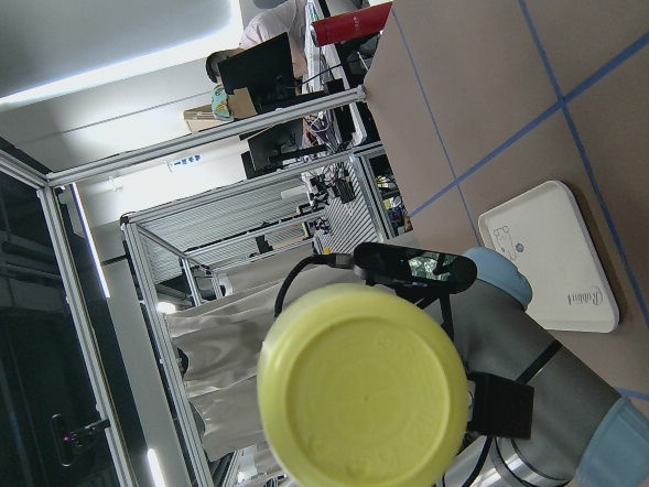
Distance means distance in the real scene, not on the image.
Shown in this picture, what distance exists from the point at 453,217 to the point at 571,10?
1.876ft

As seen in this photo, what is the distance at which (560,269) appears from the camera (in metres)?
0.757

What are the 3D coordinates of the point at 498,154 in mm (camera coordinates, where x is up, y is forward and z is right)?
(146, 838, 287)

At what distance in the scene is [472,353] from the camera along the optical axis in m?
0.458

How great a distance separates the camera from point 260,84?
7.328 ft

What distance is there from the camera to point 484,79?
81.1 cm

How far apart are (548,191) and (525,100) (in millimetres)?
133

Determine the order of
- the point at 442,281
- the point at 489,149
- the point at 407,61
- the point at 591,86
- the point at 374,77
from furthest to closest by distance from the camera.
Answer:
the point at 374,77 → the point at 407,61 → the point at 489,149 → the point at 591,86 → the point at 442,281

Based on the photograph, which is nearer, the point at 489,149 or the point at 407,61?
the point at 489,149

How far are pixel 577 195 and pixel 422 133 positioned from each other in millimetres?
505

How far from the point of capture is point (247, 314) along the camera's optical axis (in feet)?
6.231

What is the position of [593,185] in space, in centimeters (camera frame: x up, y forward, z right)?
(7.2, 63.4, 33.6)

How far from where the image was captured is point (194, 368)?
1.869 m

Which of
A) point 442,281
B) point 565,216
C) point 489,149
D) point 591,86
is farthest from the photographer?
point 489,149

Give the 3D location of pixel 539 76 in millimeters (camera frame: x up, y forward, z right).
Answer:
(221, 672, 284)

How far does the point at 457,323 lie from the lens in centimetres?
46.2

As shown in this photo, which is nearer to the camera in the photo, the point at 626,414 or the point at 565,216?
the point at 626,414

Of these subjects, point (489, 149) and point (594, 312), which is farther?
point (489, 149)

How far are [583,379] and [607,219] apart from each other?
0.922ft

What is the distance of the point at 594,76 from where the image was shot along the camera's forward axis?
1.887 feet

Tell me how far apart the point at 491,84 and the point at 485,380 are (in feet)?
1.944

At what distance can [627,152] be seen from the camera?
0.563 meters

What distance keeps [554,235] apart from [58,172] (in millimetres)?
1213
